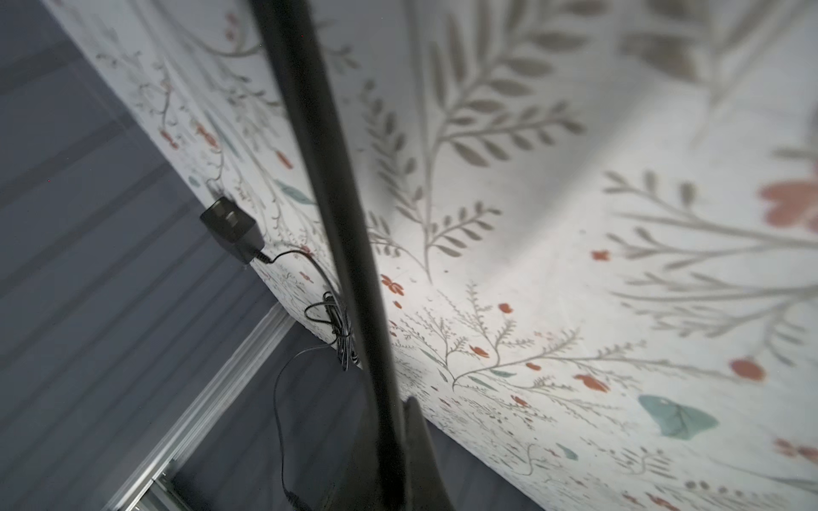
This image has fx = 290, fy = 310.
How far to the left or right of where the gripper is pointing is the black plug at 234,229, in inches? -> 4.9 inches to the left
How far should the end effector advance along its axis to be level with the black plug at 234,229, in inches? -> 5.9 inches
